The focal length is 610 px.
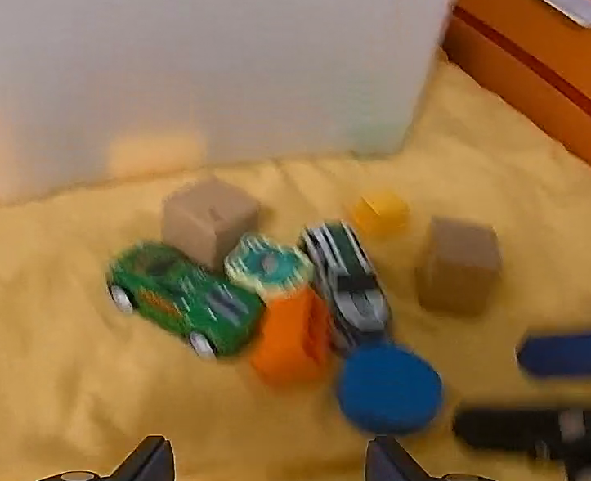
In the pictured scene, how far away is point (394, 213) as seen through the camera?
287 mm

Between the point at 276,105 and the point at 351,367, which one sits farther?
the point at 276,105

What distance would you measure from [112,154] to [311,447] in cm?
16.9

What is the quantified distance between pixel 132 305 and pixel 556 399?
172mm

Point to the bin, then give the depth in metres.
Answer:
(187, 17), 0.248 metres

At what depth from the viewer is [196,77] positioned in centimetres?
27.1

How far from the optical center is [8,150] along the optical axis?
0.840ft

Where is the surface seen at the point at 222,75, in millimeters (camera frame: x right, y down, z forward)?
(-33, -77, 276)

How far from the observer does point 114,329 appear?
0.223m

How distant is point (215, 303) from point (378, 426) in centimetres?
7.4

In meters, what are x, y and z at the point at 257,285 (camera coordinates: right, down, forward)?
(-0.015, 0.017, 0.236)

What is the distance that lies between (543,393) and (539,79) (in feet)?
0.884

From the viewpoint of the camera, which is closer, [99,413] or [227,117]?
[99,413]

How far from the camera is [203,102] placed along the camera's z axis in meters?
0.283

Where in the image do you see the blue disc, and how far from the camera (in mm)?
(387, 388), 212 mm

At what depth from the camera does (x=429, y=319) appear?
25.4 centimetres

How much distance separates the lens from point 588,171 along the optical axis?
354 mm

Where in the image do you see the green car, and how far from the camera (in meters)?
(185, 297), 0.224 meters

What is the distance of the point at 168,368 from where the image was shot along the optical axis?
0.704ft

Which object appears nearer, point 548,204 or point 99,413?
point 99,413
